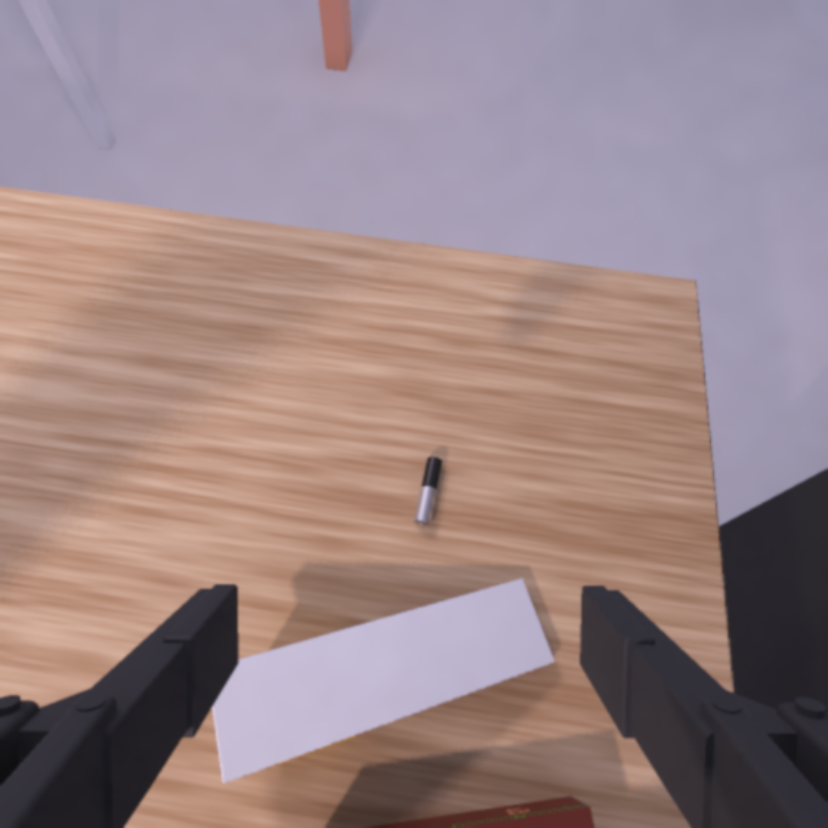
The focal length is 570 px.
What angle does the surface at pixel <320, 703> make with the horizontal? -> 16°
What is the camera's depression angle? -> 63°
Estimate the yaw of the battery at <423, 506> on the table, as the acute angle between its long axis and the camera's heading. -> 8°
